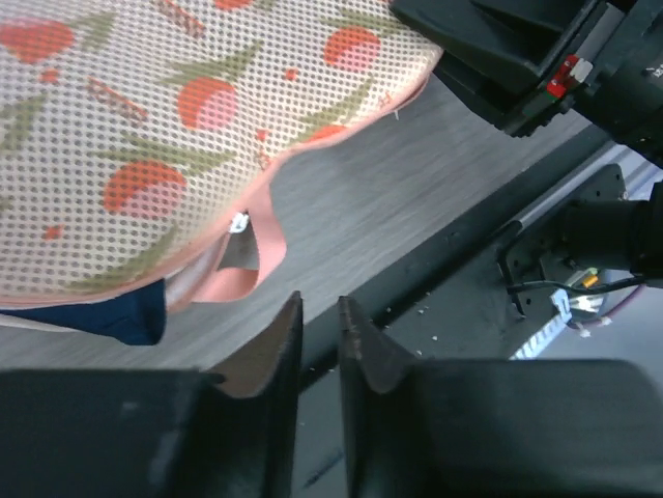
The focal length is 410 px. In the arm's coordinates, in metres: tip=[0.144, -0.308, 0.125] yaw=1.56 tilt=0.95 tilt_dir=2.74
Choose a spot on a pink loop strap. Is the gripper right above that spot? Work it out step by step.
Pink loop strap: at (231, 284)
Going straight down, the gripper lands at: (245, 279)
Gap right in the picture ≈ -0.008 m
Gap up in the picture ≈ -0.003 m
Picture right, in the arm's axes = (cos(yaw), sin(yaw)) = (cos(1.56), sin(1.56)) = (0.011, 1.000)
Picture up, in the arm's axes = (-sin(yaw), cos(yaw)) = (-1.000, 0.011)
Move = gap right × picture right + gap up × picture up = -0.008 × (0.011, 1.000) + (-0.003) × (-1.000, 0.011) = (0.003, -0.008) m
Goal = tip + move = (0.144, -0.308) + (0.003, -0.008) = (0.147, -0.316) m
Distance to move = √(0.003² + (-0.008)²) = 0.009 m
Lined up (within 0.02 m)? 0.009 < 0.02, so yes
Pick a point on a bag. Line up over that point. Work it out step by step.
Bag: at (152, 116)
Going straight down, the gripper lands at: (245, 279)
Gap right in the picture ≈ -0.054 m
Gap up in the picture ≈ 0.070 m
Picture right, in the arm's axes = (cos(yaw), sin(yaw)) = (cos(1.56), sin(1.56)) = (0.011, 1.000)
Picture up, in the arm's axes = (-sin(yaw), cos(yaw)) = (-1.000, 0.011)
Move = gap right × picture right + gap up × picture up = -0.054 × (0.011, 1.000) + 0.070 × (-1.000, 0.011) = (-0.071, -0.053) m
Goal = tip + move = (0.144, -0.308) + (-0.071, -0.053) = (0.073, -0.361) m
Distance to move = √((-0.071)² + (-0.053)²) = 0.089 m
Already lined up (within 0.02 m)? 0.089 ≥ 0.02, so no
